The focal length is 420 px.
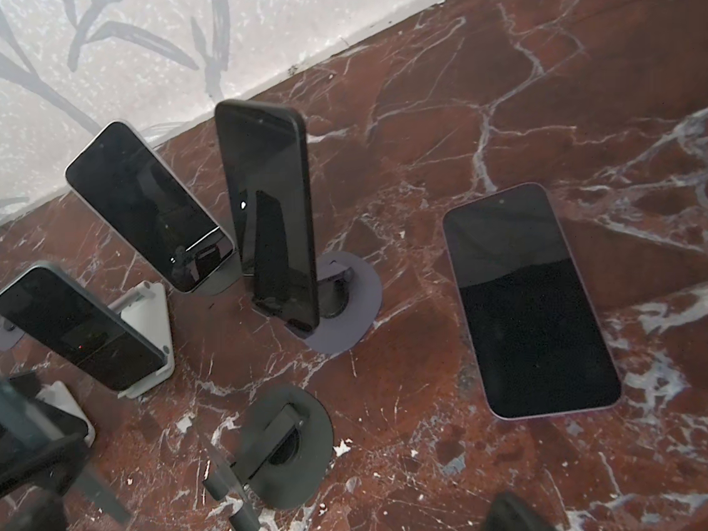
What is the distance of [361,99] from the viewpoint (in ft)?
1.460

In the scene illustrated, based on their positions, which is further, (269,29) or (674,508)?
(269,29)

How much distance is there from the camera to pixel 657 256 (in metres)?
0.298

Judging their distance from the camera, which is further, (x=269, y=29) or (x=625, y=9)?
(x=269, y=29)

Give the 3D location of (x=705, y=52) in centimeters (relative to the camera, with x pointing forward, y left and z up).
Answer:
(33.9, -23.0, 13.3)

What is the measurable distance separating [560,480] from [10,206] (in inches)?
36.19

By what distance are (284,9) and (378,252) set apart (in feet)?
1.009

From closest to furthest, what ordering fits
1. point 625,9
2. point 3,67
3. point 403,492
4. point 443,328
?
1. point 403,492
2. point 443,328
3. point 625,9
4. point 3,67

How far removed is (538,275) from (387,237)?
11.5cm

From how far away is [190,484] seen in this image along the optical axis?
13.52 inches

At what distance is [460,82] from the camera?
15.98 inches

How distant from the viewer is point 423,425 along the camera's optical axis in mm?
300

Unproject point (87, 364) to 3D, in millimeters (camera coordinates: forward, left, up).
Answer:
(361, 254, -88)

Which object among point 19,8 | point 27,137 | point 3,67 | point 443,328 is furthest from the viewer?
point 27,137

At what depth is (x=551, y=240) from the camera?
31.3 cm

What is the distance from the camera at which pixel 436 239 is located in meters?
0.355

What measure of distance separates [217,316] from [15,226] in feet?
1.805

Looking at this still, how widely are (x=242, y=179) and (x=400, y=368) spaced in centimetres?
17.0

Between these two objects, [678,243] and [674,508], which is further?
[678,243]

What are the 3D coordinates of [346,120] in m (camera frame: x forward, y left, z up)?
(0.442, 0.012, 0.139)

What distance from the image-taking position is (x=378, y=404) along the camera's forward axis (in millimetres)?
316

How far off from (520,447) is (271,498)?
0.175 metres

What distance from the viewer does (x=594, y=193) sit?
32.6 cm
